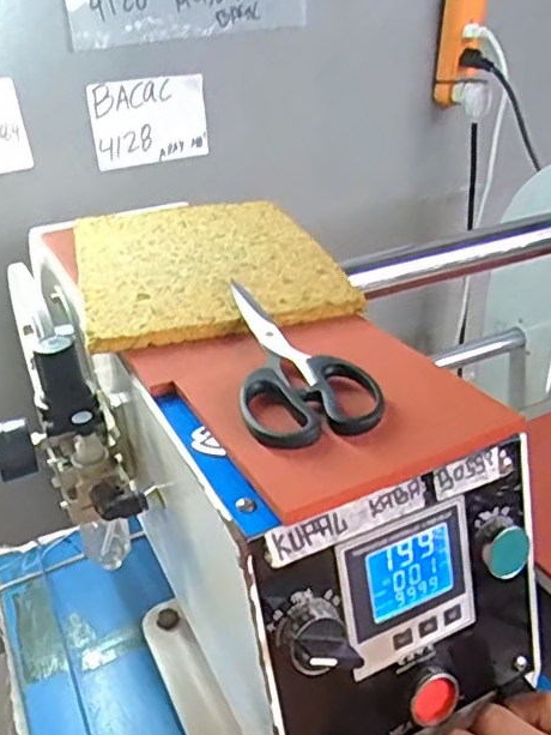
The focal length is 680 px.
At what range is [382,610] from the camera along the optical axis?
12.41 inches

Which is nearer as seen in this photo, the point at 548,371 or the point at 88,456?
the point at 88,456

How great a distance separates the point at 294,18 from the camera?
91.5cm

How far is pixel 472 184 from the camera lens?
1.100 metres

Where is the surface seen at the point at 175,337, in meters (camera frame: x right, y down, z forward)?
(-0.061, -0.018, 0.414)

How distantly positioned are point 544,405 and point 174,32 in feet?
2.676

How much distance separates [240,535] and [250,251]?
11.38 inches

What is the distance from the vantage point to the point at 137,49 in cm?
83.1

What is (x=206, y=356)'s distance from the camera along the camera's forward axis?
0.403 m

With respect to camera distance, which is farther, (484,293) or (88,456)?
(484,293)

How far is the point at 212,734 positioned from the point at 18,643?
0.261 m

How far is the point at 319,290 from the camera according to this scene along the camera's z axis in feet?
1.495

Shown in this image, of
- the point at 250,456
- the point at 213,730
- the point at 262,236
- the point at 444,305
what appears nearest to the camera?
the point at 250,456

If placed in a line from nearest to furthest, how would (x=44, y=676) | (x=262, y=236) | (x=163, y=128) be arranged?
(x=262, y=236) → (x=44, y=676) → (x=163, y=128)

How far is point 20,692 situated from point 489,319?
923 millimetres

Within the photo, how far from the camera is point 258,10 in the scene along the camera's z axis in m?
0.878

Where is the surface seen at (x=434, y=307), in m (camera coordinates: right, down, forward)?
(0.299, -0.112, 1.277)

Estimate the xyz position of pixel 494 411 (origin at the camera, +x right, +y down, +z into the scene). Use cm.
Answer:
(11.0, 2.2, 34.0)

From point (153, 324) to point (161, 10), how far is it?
57.6 centimetres

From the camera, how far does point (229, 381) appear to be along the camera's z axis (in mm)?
369

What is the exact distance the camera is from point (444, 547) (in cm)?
32.4

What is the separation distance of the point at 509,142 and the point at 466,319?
323 millimetres

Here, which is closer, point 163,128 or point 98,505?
point 98,505
